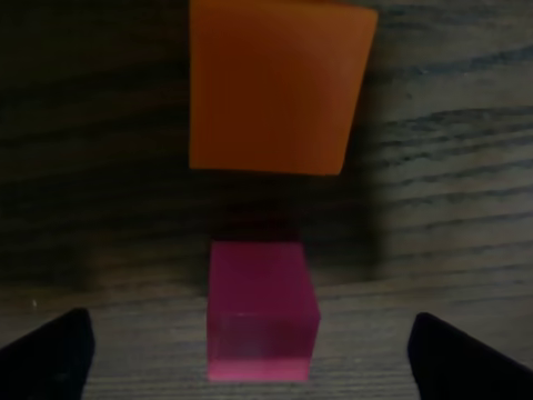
Operator: Suppose you skip the orange cube at 280,86 except when it is nearer the camera than the pink cube at 262,311. Do you skip the orange cube at 280,86?
Robot: no
Operator: A gripper starting at the camera moves straight at a fixed speed. Which of the pink cube at 262,311 or the orange cube at 280,86 takes more time to reach?
Robot: the pink cube
